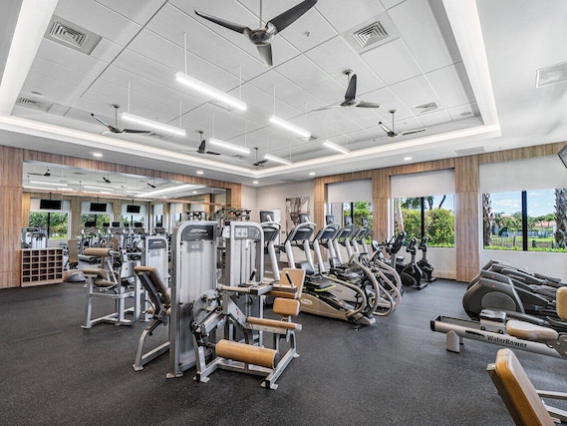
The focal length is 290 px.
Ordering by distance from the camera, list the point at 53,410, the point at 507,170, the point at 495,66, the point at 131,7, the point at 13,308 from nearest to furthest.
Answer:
the point at 53,410, the point at 131,7, the point at 495,66, the point at 13,308, the point at 507,170

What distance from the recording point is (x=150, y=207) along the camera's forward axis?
11142 mm

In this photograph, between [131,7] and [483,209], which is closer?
[131,7]

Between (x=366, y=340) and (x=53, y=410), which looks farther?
(x=366, y=340)

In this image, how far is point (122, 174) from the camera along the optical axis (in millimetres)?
8704

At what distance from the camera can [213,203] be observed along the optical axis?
463 inches

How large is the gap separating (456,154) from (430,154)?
0.63 meters

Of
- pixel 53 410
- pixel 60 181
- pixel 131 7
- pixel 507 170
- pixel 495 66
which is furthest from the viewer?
pixel 60 181

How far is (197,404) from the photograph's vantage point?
2.37m

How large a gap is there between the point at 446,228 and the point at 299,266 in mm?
5155

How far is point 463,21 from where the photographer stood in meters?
3.20

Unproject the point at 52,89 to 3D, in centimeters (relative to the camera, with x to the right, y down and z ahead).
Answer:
(-374, -199, 456)

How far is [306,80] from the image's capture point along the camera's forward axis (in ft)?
14.9

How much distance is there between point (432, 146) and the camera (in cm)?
710

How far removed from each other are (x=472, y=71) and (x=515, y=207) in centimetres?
495

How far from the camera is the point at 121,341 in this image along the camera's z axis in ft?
11.9

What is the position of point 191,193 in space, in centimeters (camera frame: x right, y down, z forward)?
(-399, -86, 1245)

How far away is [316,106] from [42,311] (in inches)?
238

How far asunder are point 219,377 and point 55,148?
6993 millimetres

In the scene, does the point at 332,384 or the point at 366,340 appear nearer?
the point at 332,384

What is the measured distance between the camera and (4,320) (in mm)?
4337

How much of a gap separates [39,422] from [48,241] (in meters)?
10.2

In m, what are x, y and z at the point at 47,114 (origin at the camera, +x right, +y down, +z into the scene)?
(-4.62, -1.92, 5.52)
